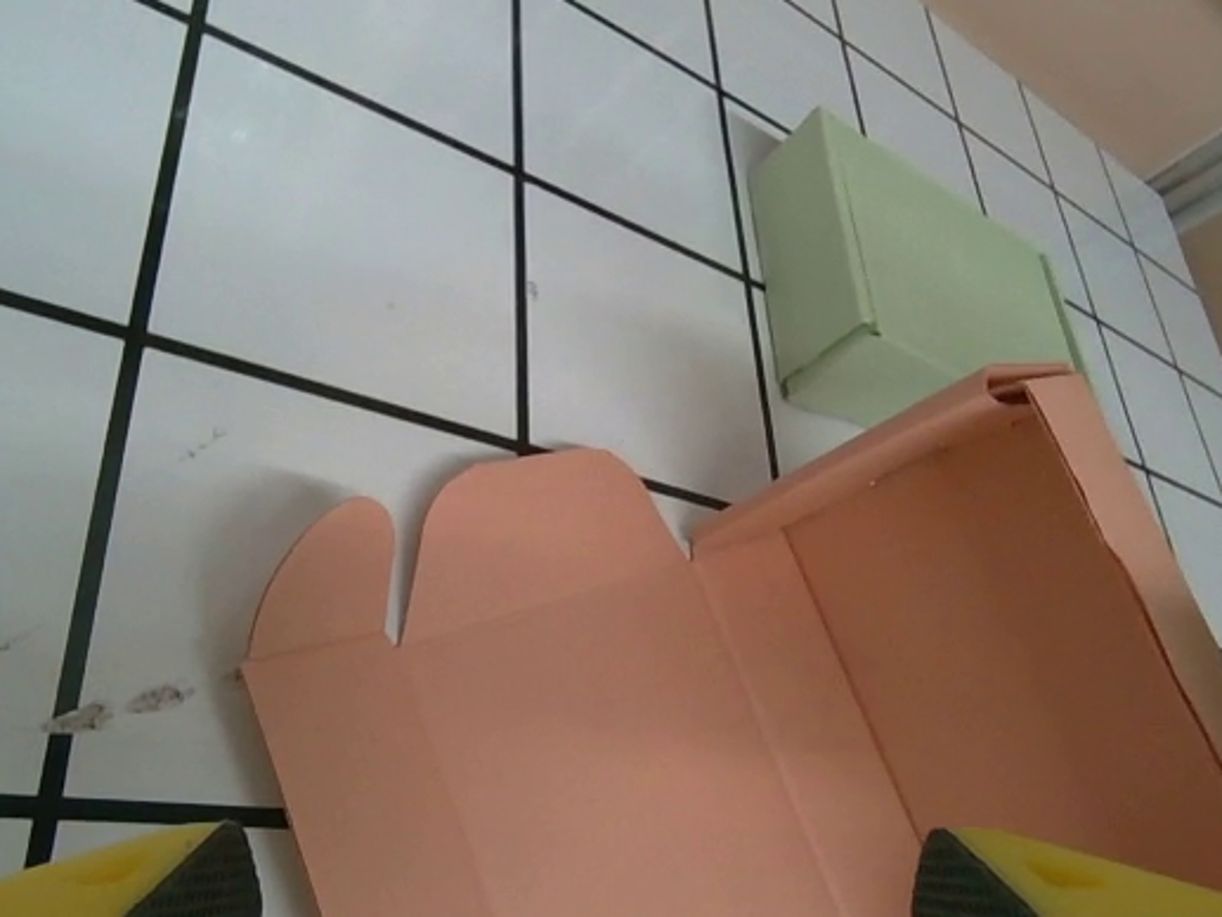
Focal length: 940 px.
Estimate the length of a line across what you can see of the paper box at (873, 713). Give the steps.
Actual span ~ 19.1 cm
Edges: (315, 891), (1196, 611)
Apparent span = sqrt((1196 - 315)**2 + (891 - 611)**2) = 924 px
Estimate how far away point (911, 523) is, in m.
0.255
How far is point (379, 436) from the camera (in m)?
0.231
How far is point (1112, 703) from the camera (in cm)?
21.2
